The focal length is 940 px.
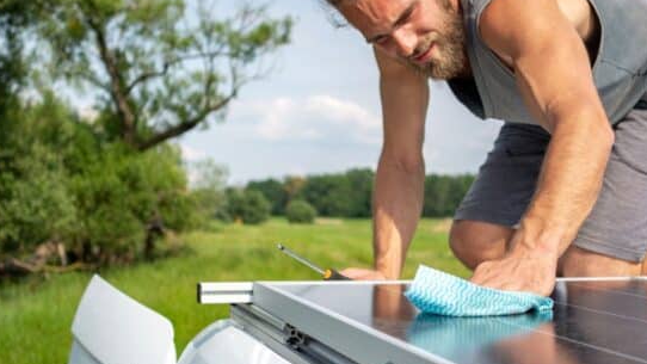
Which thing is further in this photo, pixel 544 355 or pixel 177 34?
pixel 177 34

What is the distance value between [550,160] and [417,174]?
1.47 meters

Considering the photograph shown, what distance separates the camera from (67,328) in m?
10.1

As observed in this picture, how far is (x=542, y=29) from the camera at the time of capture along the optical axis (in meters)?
2.68

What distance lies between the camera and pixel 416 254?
13435 millimetres

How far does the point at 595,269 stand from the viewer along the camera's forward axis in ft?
11.7

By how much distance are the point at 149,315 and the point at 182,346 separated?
632 cm

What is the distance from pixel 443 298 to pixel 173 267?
13.5m

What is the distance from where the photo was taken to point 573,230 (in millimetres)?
2165

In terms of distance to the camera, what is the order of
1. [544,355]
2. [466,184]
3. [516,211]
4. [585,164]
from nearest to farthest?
[544,355] < [585,164] < [516,211] < [466,184]

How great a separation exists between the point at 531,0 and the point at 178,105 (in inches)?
577

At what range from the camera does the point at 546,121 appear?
8.46ft

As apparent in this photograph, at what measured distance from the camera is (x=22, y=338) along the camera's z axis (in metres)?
9.45

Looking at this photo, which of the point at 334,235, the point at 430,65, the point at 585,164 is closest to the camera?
the point at 585,164

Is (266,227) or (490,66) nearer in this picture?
(490,66)

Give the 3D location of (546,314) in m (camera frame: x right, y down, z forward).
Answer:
(0.40, 0.24, 1.63)

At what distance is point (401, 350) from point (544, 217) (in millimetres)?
1077

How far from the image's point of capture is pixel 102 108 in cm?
1683

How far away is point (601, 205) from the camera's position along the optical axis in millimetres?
3601

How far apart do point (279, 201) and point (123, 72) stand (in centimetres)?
422

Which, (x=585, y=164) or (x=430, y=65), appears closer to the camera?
(x=585, y=164)

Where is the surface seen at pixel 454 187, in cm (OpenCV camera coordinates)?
(189, 8, 1346)

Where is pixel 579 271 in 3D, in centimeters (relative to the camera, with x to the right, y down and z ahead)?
(101, 35, 361)
